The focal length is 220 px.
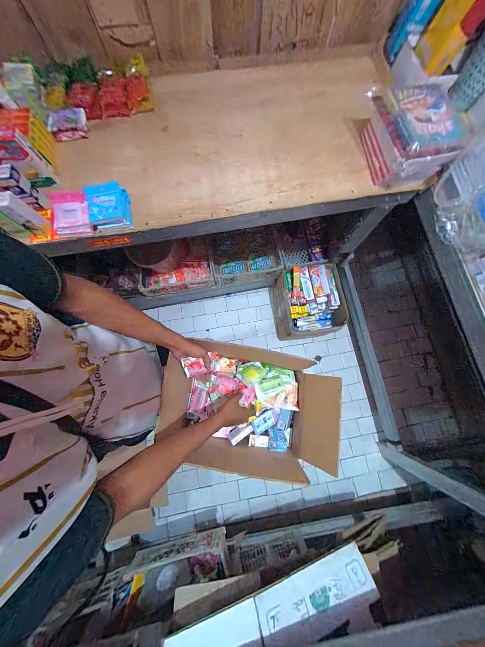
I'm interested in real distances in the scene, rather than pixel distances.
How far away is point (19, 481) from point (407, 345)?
1.687 meters

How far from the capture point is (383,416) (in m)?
1.297

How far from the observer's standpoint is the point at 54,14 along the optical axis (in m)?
0.670

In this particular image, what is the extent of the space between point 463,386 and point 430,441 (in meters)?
0.339

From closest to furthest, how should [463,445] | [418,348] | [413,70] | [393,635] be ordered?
[393,635], [413,70], [463,445], [418,348]

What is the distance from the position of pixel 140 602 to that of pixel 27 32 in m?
1.966

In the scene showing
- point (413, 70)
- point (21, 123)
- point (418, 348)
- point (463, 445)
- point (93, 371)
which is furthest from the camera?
point (418, 348)

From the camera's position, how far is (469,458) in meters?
1.046

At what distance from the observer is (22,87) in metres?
0.641

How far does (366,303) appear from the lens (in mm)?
1489

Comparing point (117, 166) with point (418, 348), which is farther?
point (418, 348)

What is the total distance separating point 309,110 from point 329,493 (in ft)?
5.781

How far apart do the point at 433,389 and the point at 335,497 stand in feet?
2.686

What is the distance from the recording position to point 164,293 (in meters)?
1.247

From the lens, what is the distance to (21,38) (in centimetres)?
73.7

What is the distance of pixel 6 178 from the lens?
1.836ft

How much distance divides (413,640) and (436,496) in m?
0.844

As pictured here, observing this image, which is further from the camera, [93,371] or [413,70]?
[413,70]

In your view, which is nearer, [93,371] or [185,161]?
[93,371]

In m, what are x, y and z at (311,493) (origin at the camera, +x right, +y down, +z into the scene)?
(0.375, 0.931, 1.194)

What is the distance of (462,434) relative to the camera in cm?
110.0

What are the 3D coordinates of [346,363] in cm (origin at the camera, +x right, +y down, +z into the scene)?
(65.2, 25.2, 137.3)

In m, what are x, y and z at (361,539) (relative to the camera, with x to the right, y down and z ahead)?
(0.431, 0.783, 0.792)
